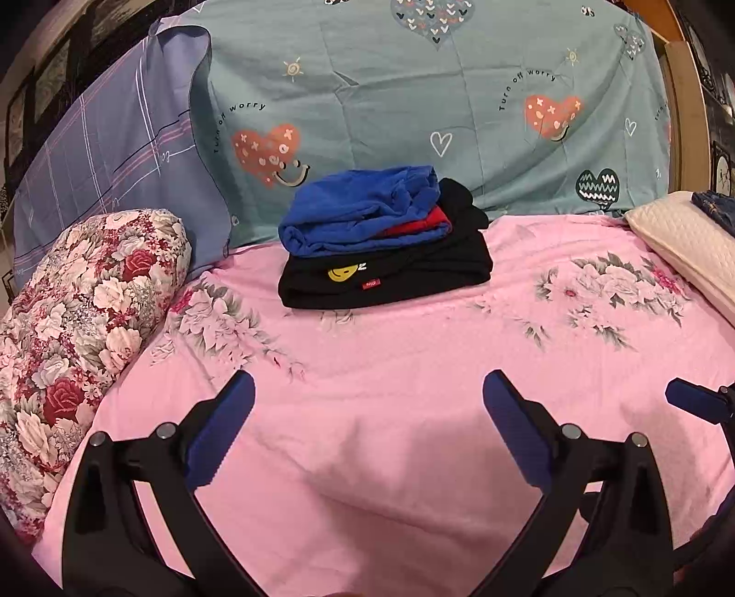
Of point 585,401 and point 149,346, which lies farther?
point 149,346

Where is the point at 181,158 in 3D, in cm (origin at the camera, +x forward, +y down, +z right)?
(44.2, -27.7, -38.5)

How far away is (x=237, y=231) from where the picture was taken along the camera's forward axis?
1.917ft

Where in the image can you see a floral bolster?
(87, 322)

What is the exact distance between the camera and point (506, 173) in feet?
1.522

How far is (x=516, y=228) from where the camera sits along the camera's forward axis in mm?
438

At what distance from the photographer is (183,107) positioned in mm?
355

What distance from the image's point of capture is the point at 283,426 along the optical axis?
9.17 inches

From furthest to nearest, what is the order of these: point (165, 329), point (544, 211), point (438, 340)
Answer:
point (544, 211) → point (165, 329) → point (438, 340)

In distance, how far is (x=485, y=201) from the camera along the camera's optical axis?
498mm

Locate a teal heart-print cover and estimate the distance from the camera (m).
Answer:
(437, 106), 0.424 m

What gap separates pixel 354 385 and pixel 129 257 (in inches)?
17.36

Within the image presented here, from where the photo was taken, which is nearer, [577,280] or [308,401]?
[308,401]

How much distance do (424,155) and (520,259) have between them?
0.258m

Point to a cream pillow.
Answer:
(685, 244)

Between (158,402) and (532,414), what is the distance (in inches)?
14.90

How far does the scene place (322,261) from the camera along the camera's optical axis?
327mm

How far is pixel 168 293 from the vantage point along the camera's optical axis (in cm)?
43.0

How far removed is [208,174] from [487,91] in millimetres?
561

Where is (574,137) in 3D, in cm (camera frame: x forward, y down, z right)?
(42.6, -34.2, 45.5)
